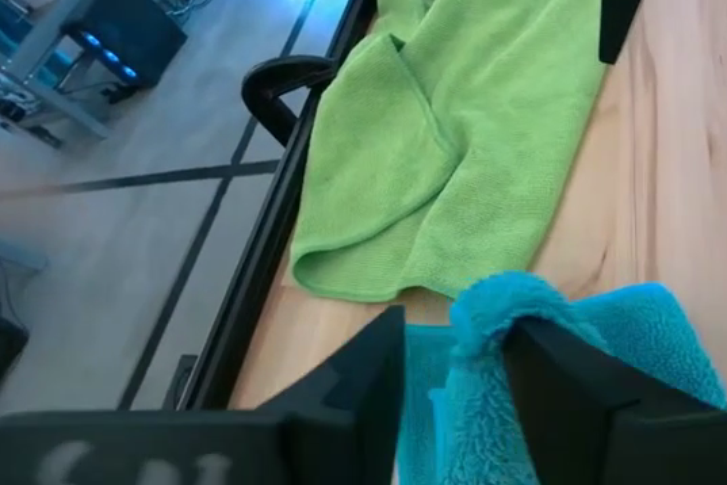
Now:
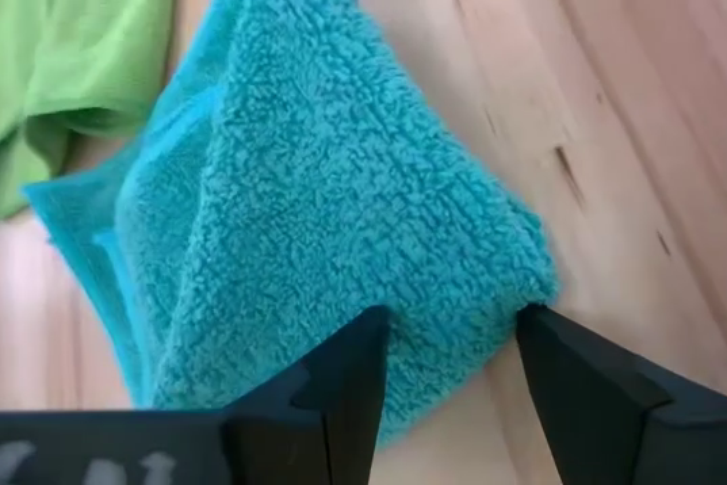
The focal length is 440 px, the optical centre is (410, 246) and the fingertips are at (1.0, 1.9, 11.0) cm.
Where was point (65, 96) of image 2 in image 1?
[451, 281]
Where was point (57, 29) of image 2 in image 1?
[441, 203]
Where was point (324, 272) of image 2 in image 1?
out of view
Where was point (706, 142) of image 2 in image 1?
out of view
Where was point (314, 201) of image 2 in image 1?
out of view
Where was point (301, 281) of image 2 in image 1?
out of view
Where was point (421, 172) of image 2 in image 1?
out of view
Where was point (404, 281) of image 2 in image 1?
out of view
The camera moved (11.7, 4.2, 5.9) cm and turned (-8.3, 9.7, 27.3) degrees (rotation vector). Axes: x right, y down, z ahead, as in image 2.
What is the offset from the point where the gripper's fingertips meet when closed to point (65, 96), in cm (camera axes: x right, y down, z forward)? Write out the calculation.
In image 1: (451, 281)
Lens distortion: small
Corrected for the turn = (451, 281) rotated by (8.3, -9.7, -27.3) degrees = (375, 214)
Disparity in x = 375 − 65 = 310 px
Pixels from centre = 375 − 410 = -35 px
Depth = (focal length × move right − pixels from centre × move ahead) ÷ disparity = (440 × 11.7 − (-35) × 5.9) ÷ 310 = (5148 − (-206.5)) ÷ 310 = 5354.5 ÷ 310 = 17.3 cm
Right of the camera ≈ -13.8 cm
Down from the camera ≈ -6.0 cm
Offset = (right, down, depth) − fingertips = (-13.8, -6.0, 17.3) − (1.0, 1.9, 11.0) = (-14.8, -7.9, 6.3) cm
Between the fingers? no
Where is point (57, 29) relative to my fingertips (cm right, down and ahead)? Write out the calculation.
In image 1: (441, 203)
Lens distortion: small
Corrected for the turn = (441, 203) rotated by (8.3, -9.7, -27.3) degrees = (330, 147)
Disparity in x = 330 − 57 = 273 px
Pixels from centre = 330 − 410 = -80 px
Depth = (focal length × move right − pixels from centre × move ahead) ÷ disparity = (440 × 11.7 − (-80) × 5.9) ÷ 273 = (5148 − (-472)) ÷ 273 = 5620 ÷ 273 = 20.6 cm
Right of the camera ≈ -16.7 cm
Down from the camera ≈ -10.3 cm
Offset = (right, down, depth) − fingertips = (-16.7, -10.3, 20.6) − (1.0, 1.9, 11.0) = (-17.7, -12.2, 9.6) cm
Between the fingers? no
